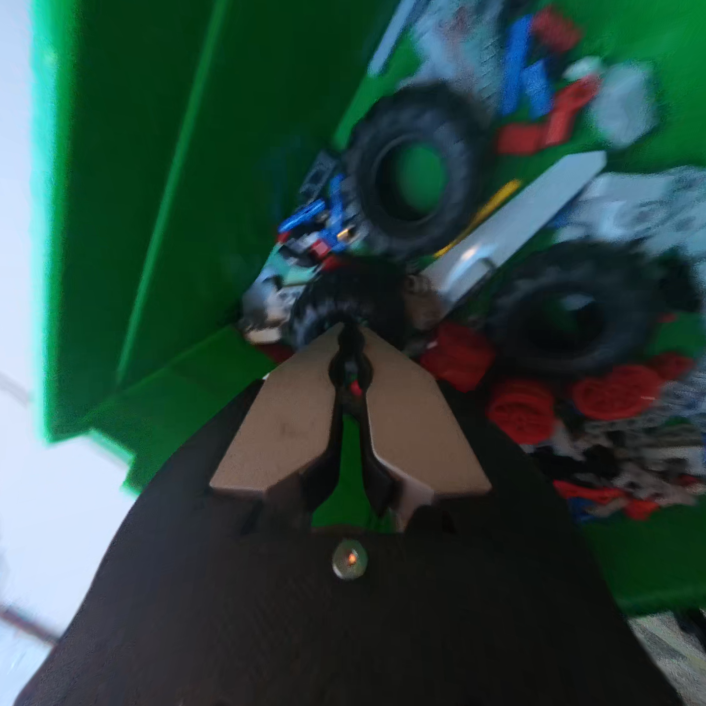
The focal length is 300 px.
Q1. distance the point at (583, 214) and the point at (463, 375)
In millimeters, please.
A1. ~78 mm

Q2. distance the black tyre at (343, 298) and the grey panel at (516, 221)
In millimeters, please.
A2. ~73 mm

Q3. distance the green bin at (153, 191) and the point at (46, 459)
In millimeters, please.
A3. ~446 mm

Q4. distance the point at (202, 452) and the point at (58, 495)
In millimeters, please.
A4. ~507 mm

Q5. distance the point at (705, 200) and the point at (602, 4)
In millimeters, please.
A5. ~71 mm

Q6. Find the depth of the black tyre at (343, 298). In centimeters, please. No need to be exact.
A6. Somewhere near 12 cm.

